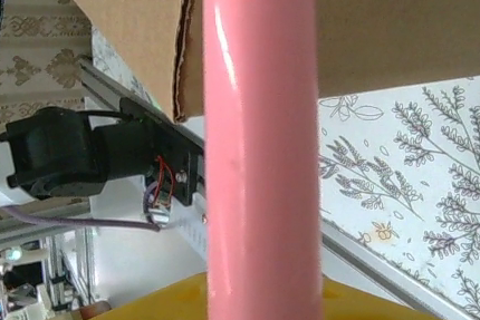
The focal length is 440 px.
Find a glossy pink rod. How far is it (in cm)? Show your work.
Pixel: (260, 32)
Edges: (206, 127), (316, 126)
Apparent size = √((316 - 206)² + (127 - 126)²) = 110 px
Real size ≈ 1.1 cm
Depth = focal length · real size / apparent size = 440 · 1.1 / 110 = 4.4 cm
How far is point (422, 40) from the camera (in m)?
0.12
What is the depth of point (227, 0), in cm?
4.3
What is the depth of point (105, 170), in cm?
45.6
